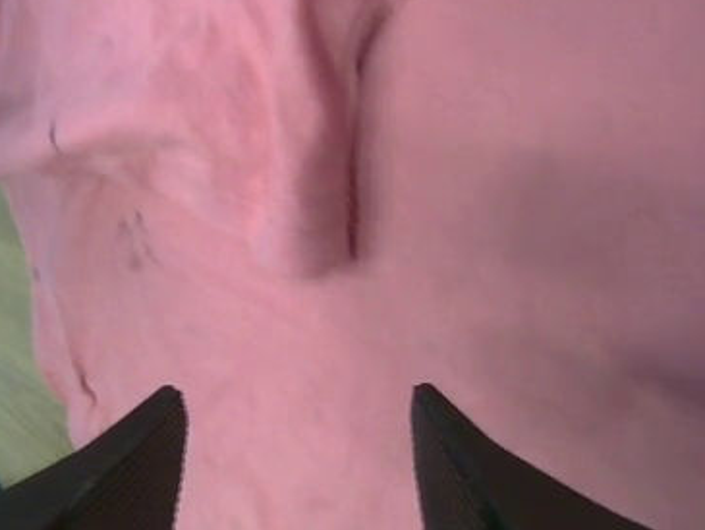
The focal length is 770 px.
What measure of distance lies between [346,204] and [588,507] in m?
0.128

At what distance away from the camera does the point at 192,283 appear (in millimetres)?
269

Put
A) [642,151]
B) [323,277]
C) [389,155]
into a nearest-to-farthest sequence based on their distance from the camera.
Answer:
[642,151], [389,155], [323,277]

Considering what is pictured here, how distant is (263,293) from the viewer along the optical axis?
0.791ft

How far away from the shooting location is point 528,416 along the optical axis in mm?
181

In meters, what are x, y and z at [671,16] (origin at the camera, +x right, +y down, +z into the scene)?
(0.056, -0.043, 0.137)

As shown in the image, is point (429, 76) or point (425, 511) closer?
point (425, 511)

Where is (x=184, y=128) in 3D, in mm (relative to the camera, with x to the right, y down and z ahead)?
(-53, -42, 238)

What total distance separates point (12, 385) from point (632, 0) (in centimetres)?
42.1

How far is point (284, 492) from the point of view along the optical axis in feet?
0.854

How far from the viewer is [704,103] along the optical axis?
5.39 inches

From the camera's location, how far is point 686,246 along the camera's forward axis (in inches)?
5.71

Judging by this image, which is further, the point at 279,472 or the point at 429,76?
the point at 279,472

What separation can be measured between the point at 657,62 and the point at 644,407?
0.069m

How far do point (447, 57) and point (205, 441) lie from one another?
18.3cm

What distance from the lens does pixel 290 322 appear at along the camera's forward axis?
0.235 metres

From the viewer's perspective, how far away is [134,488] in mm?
104

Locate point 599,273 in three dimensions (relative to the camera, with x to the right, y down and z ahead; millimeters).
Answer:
(51, 2, 159)

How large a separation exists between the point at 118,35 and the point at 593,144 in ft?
0.563

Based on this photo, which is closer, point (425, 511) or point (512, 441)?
point (425, 511)

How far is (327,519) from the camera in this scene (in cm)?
24.6

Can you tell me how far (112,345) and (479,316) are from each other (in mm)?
196

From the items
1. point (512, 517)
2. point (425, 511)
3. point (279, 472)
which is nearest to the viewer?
point (512, 517)
